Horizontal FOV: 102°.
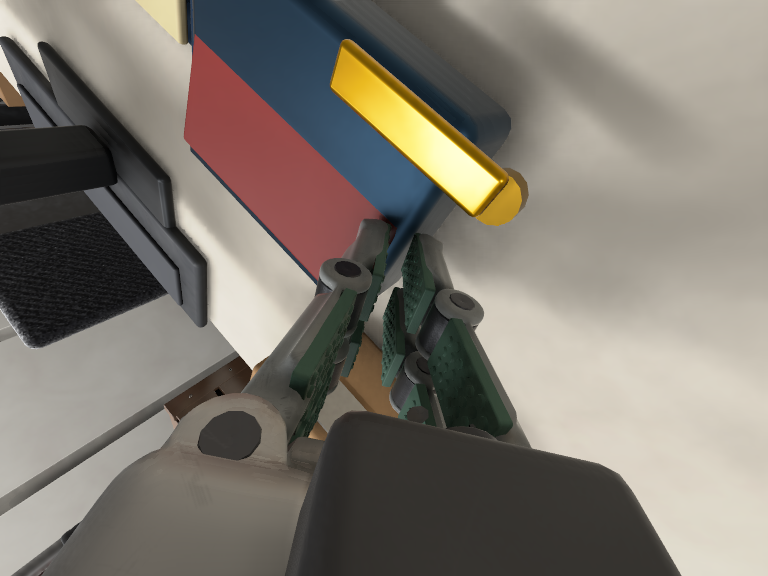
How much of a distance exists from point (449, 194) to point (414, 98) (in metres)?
0.026

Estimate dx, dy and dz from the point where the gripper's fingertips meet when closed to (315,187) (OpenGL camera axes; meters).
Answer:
(-0.034, 0.052, -0.015)

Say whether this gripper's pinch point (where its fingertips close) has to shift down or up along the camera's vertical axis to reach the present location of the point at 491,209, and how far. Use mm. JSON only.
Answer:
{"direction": "up", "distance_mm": 24}

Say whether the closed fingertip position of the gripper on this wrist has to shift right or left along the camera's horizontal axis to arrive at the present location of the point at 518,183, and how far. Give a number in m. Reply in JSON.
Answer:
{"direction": "right", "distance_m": 0.032}

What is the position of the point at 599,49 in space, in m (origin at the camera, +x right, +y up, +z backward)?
(0.076, 0.084, -0.110)

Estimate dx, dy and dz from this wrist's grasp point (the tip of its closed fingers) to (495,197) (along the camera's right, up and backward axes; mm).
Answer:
(28, 26, 56)

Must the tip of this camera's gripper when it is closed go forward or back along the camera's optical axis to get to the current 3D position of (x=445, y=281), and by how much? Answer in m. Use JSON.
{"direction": "back", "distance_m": 0.029}

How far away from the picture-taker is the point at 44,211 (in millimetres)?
2479

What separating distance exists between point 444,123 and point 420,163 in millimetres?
11

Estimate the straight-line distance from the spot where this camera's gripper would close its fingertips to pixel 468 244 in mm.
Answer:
66

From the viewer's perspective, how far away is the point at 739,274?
0.372 feet

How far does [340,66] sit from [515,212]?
6.3cm

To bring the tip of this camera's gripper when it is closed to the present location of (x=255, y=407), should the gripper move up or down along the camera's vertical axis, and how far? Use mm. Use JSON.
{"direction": "down", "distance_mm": 16}

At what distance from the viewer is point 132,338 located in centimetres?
218.4

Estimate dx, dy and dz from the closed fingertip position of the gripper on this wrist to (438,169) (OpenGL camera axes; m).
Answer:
(0.014, 0.034, 0.053)

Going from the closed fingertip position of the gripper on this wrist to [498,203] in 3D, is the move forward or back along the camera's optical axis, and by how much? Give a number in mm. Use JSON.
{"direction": "back", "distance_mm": 55}

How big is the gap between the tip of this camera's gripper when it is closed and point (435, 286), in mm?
33

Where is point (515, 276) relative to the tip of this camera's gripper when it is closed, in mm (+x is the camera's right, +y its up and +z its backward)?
(69, 9, -29)

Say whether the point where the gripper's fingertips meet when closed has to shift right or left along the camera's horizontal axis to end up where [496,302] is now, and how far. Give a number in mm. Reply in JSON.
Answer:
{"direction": "right", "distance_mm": 64}

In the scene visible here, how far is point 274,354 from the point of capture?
6.7 cm
